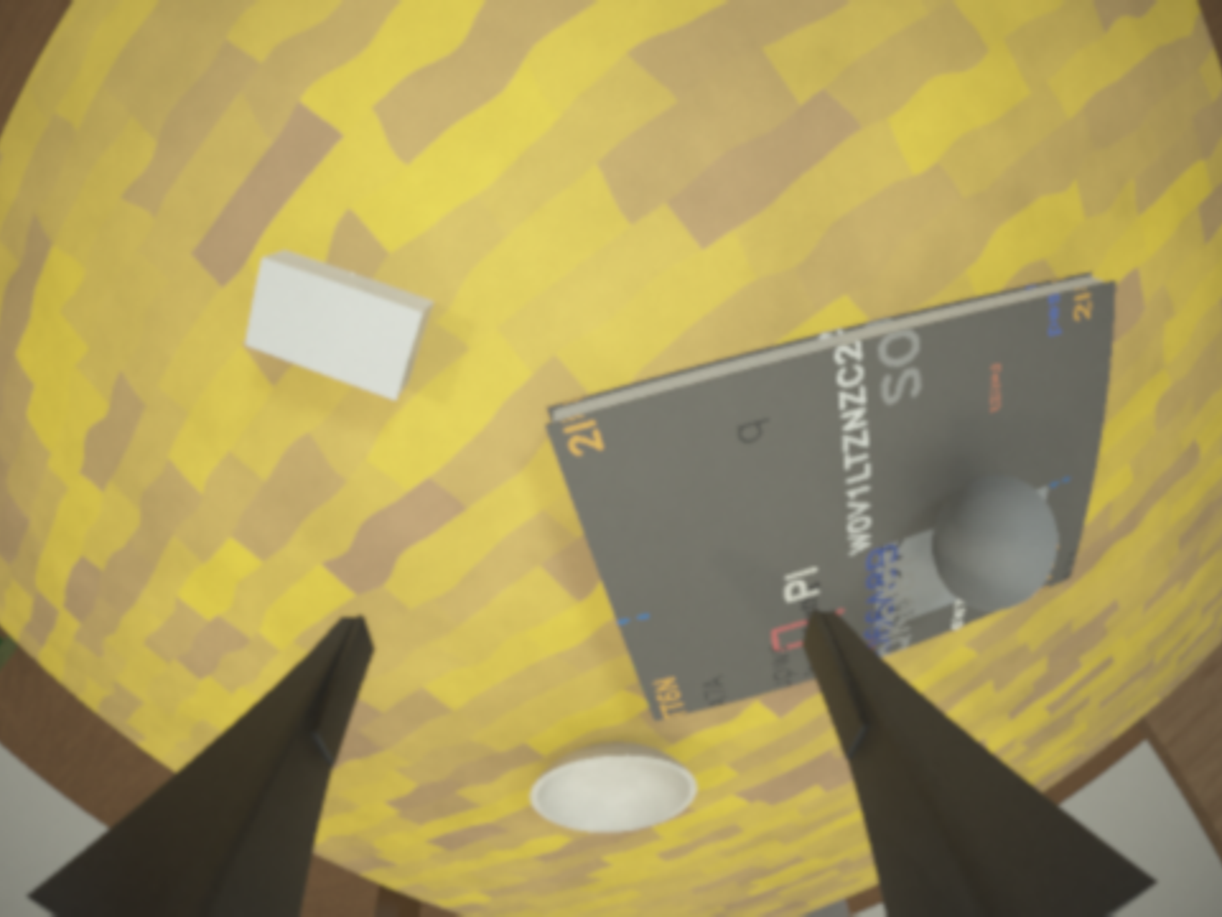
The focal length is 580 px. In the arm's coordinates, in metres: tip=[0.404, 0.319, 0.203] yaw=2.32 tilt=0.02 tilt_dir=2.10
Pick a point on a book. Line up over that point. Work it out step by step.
Book: at (828, 480)
Where the gripper would land: (579, 388)
Error right in the image ≈ 0.084 m
Error up in the image ≈ -0.027 m
Image right, in the arm's axes = (cos(yaw), sin(yaw)) = (cos(2.32), sin(2.32)) = (-0.681, 0.732)
Image up, in the arm's axes = (-sin(yaw), cos(yaw)) = (-0.732, -0.681)
Move = error right · image right + error up · image up = 0.084 · (-0.681, 0.732) + (-0.027) · (-0.732, -0.681) = (-0.037, 0.080) m
New position = tip + move = (0.404, 0.319) + (-0.037, 0.080) = (0.367, 0.399) m
Length of the move = √((-0.037)² + 0.080²) = 0.088 m
Lined up already (within 0.02 m)? 0.088 ≥ 0.02, so no
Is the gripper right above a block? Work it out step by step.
Block: at (337, 322)
Where the gripper would land: (579, 388)
Error right in the image ≈ -0.070 m
Error up in the image ≈ 0.029 m
Image right, in the arm's axes = (cos(yaw), sin(yaw)) = (cos(2.32), sin(2.32)) = (-0.681, 0.732)
Image up, in the arm's axes = (-sin(yaw), cos(yaw)) = (-0.732, -0.681)
Move = error right · image right + error up · image up = -0.070 · (-0.681, 0.732) + 0.029 · (-0.732, -0.681) = (0.026, -0.071) m
New position = tip + move = (0.404, 0.319) + (0.026, -0.071) = (0.430, 0.248) m
Length of the move = √(0.026² + (-0.071)²) = 0.076 m
Lined up (within 0.02 m)? 0.076 ≥ 0.02, so no
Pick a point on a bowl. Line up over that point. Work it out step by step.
Bowl: at (612, 788)
Where the gripper would land: (579, 388)
Error right in the image ≈ 0.015 m
Error up in the image ≈ -0.232 m
Image right, in the arm's axes = (cos(yaw), sin(yaw)) = (cos(2.32), sin(2.32)) = (-0.681, 0.732)
Image up, in the arm's axes = (-sin(yaw), cos(yaw)) = (-0.732, -0.681)
Move = error right · image right + error up · image up = 0.015 · (-0.681, 0.732) + (-0.232) · (-0.732, -0.681) = (0.160, 0.169) m
New position = tip + move = (0.404, 0.319) + (0.160, 0.169) = (0.564, 0.488) m
Length of the move = √(0.160² + 0.169²) = 0.233 m
Lined up already (within 0.02 m)? 0.233 ≥ 0.02, so no
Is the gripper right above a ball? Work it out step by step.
Ball: at (994, 543)
Where the gripper would land: (579, 388)
Error right in the image ≈ 0.131 m
Error up in the image ≈ -0.030 m
Image right, in the arm's axes = (cos(yaw), sin(yaw)) = (cos(2.32), sin(2.32)) = (-0.681, 0.732)
Image up, in the arm's axes = (-sin(yaw), cos(yaw)) = (-0.732, -0.681)
Move = error right · image right + error up · image up = 0.131 · (-0.681, 0.732) + (-0.030) · (-0.732, -0.681) = (-0.067, 0.116) m
New position = tip + move = (0.404, 0.319) + (-0.067, 0.116) = (0.337, 0.435) m
Length of the move = √((-0.067)² + 0.116²) = 0.134 m
Lined up (within 0.02 m)? 0.134 ≥ 0.02, so no
